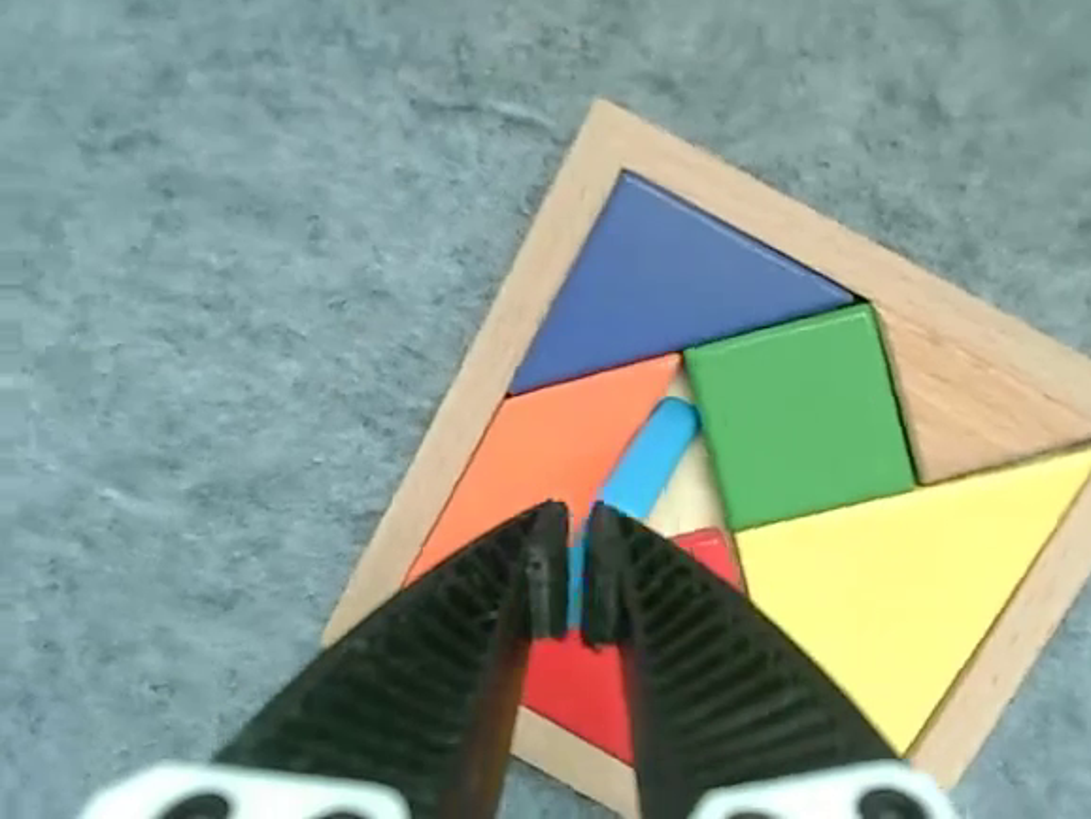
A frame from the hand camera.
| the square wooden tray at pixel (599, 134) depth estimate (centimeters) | 16.0 |
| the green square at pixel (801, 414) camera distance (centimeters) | 15.8 |
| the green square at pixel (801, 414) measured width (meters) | 0.036 |
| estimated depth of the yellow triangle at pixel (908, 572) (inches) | 6.3 |
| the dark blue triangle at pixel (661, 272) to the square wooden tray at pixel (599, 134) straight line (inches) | 1.1 |
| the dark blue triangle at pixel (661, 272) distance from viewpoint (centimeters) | 16.0 |
